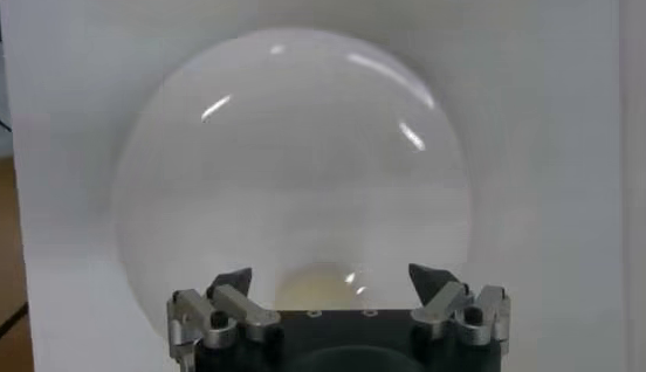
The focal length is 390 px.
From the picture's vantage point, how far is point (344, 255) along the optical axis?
362 millimetres

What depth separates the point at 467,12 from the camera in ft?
1.24

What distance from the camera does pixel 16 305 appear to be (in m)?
0.98

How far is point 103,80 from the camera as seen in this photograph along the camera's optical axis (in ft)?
1.07

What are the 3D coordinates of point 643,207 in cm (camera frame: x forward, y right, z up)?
(41.0, 33.8, -2.3)

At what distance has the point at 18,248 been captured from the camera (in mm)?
980

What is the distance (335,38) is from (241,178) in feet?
0.48

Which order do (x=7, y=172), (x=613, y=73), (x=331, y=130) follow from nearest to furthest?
(x=331, y=130) → (x=613, y=73) → (x=7, y=172)

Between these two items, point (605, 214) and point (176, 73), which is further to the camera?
point (605, 214)

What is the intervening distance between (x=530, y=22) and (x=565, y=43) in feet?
0.14

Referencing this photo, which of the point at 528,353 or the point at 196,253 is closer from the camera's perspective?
the point at 196,253

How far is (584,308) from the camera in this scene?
0.41 m

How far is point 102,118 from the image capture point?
0.33 metres

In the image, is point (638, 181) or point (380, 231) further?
point (638, 181)

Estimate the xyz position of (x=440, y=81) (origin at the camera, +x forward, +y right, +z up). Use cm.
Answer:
(37.6, 11.4, 10.2)

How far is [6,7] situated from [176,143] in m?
0.18

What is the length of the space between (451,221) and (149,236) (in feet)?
0.89

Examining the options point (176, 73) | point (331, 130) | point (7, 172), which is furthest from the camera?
point (7, 172)

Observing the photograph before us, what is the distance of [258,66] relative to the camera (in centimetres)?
32.9

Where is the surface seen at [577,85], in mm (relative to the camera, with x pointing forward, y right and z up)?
(399, 262, 103)

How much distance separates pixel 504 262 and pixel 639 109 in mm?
214

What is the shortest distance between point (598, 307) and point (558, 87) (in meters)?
0.24

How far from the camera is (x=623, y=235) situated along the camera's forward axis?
16.33 inches
